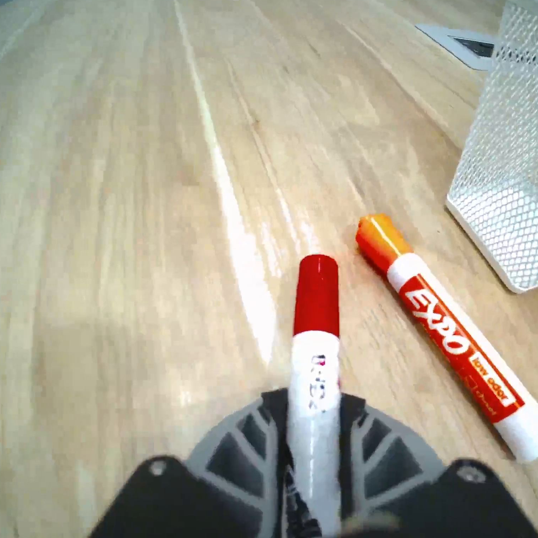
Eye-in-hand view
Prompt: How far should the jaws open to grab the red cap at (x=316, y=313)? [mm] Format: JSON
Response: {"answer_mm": 16}

